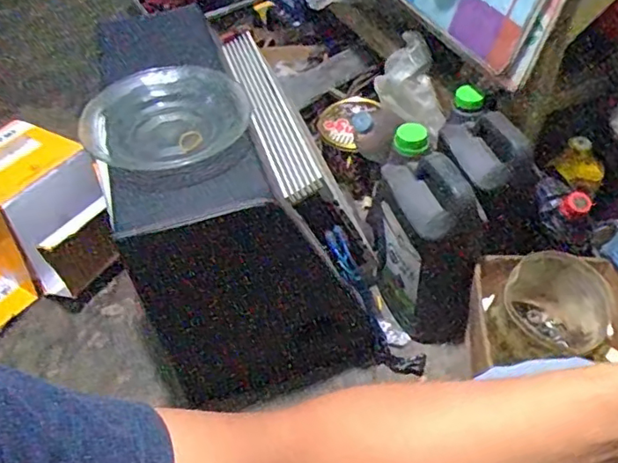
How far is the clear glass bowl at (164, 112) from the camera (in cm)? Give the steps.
Opposite edges: (78, 129), (251, 109)
Physical size ≈ 24.0 cm
Size in the image = √((251 - 78)² + (129 - 109)²) = 174 px
Focal length ≈ 560 px
Depth = focal length × physical size / size in the image = 560 × 24.0 / 174 = 77.2 cm
